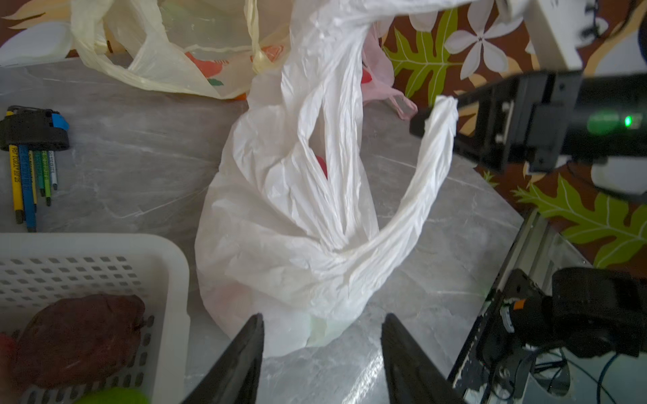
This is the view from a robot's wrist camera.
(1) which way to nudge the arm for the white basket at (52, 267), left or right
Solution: left
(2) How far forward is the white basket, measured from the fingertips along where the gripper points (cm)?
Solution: roughly 7.2 cm
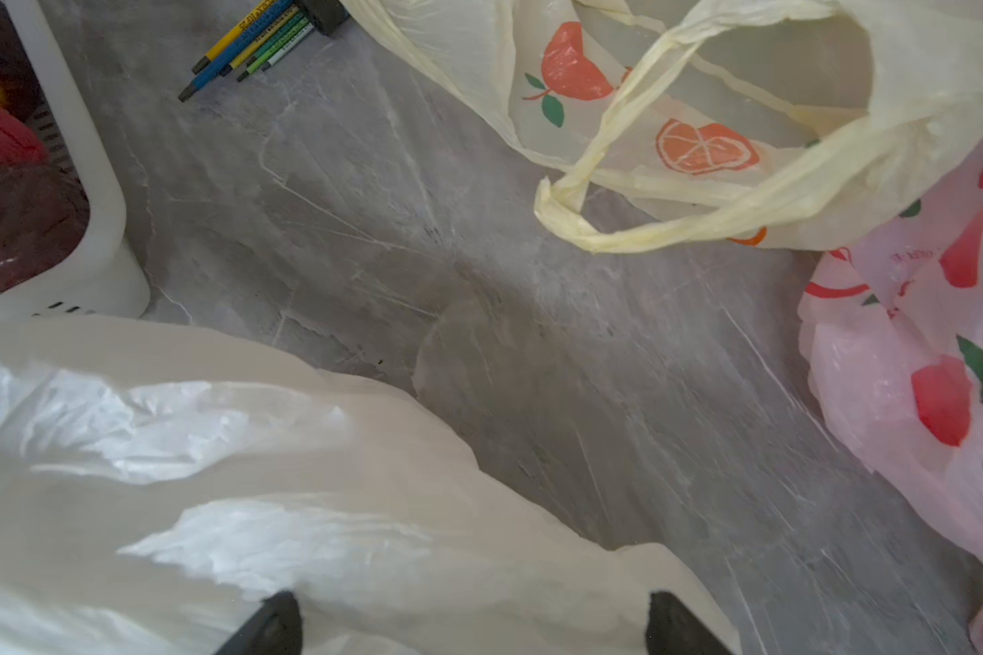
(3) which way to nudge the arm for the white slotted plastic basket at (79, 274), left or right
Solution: left
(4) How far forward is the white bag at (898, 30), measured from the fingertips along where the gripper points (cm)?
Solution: roughly 12.6 cm
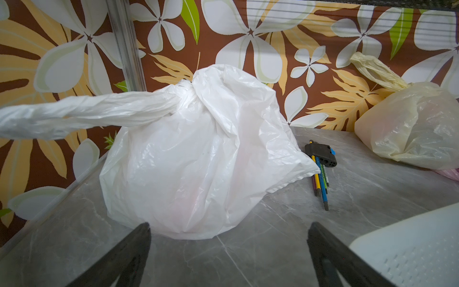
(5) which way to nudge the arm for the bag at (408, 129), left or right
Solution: right
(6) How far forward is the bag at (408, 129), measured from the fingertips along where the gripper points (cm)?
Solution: roughly 23.2 cm
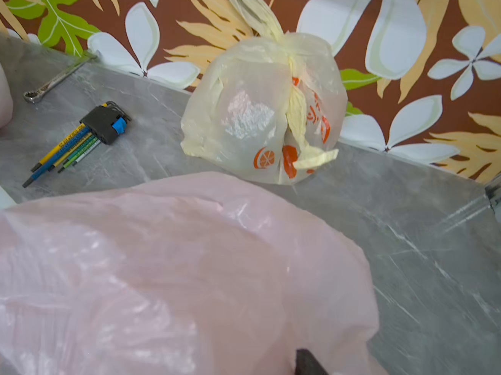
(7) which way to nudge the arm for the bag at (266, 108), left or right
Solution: right
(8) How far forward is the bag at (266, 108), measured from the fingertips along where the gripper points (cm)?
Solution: roughly 26.5 cm
